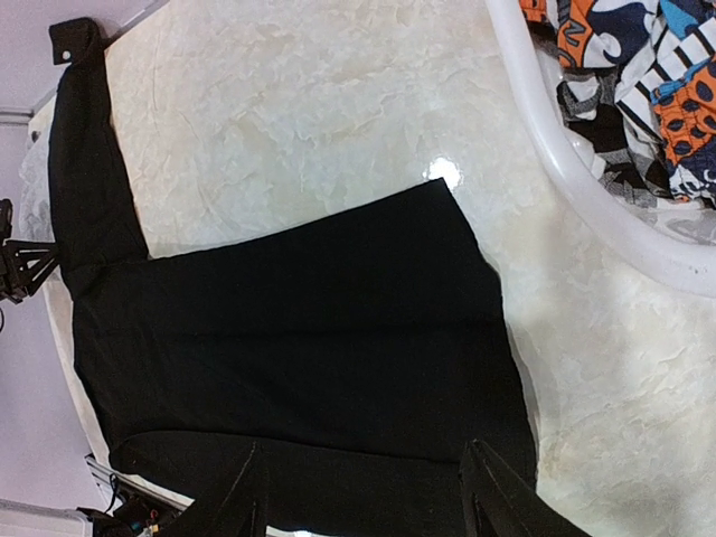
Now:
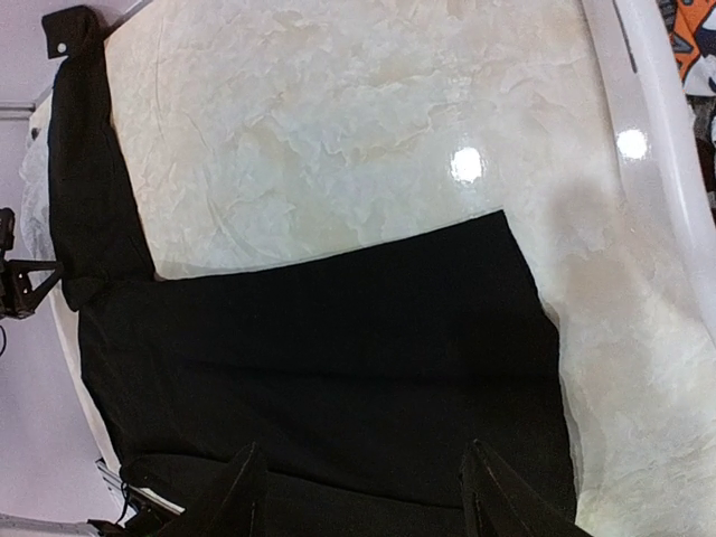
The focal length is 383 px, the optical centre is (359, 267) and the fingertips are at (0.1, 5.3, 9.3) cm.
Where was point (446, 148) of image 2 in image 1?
[396, 129]
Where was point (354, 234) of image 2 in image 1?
[321, 205]
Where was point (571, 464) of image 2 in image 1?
[525, 408]
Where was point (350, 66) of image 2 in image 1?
[318, 67]
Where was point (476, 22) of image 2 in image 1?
[419, 27]
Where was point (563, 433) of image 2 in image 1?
[513, 374]
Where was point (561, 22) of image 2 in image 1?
[489, 23]
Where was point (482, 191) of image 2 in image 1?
[426, 162]
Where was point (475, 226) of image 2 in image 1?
[421, 190]
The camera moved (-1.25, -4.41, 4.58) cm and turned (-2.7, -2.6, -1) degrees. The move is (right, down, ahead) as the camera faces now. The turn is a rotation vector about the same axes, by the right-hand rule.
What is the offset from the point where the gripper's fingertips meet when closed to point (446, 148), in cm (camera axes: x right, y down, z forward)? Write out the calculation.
Match in image 1: (396, 129)
Lens distortion: small
Without the rotation = (396, 129) rotated by (2.7, 2.6, 1) degrees = (417, 108)
Shift in y = 108 - 148 = -40 px
Pixels from centre = 108 - 267 = -159 px
Depth = (focal length * move down - pixels from centre * move ahead) / shift = (383 * (-4.41) - (-159) * 4.58) / (-40) = (-1689.03 - (-728.22)) / (-40) = -960.81 / (-40) = 24.0 cm
Right of the camera: about 5.8 cm
Down from the camera: about -7.9 cm
From the fingertips = (right, down, depth) - fingertips = (5.8, -7.9, 24.0) - (0.1, 5.3, 9.3) = (5.7, -13.2, 14.7) cm
Would closing now pinch that exact spot? no
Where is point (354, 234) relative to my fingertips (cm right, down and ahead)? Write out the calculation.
Match in image 1: (321, 205)
Lens distortion: small
Without the rotation = (321, 205) rotated by (2.7, 2.6, 1) degrees = (339, 186)
Shift in y = 186 - 234 = -48 px
Pixels from centre = 186 - 267 = -81 px
Depth = (focal length * move down - pixels from centre * move ahead) / shift = (383 * (-4.41) - (-81) * 4.58) / (-48) = (-1689.03 - (-370.98)) / (-48) = -1318.05 / (-48) = 27.5 cm
Right of the camera = (x - centre x) * depth / focal length = (354 - 359) * 27.5 / 383 = -0.4 cm
Down from the camera = (y - centre y) * depth / focal length = (234 - 267) * 27.5 / 383 = -2.4 cm
From the fingertips = (right, down, depth) - fingertips = (-0.4, -2.4, 27.5) - (0.1, 5.3, 9.3) = (-0.5, -7.7, 18.2) cm
Would closing now pinch that exact spot? no
